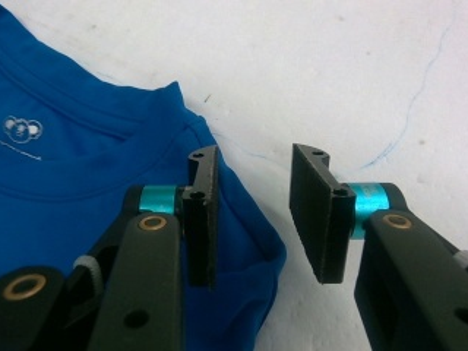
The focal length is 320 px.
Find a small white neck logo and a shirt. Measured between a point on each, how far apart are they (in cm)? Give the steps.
Small white neck logo: at (22, 129), depth ≈ 13.1 cm
Shirt: at (60, 190), depth ≈ 12.0 cm
Difference across the image ≈ 3.3 cm
Depth difference = 13.1 − 12.0 = 1.1 cm
Total distance = √(difference across the image² + depth difference²) = √(3.3² + 1.1²) = 3.5 cm
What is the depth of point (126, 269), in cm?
5.5
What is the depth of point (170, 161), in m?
0.11
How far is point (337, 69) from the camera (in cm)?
13.7
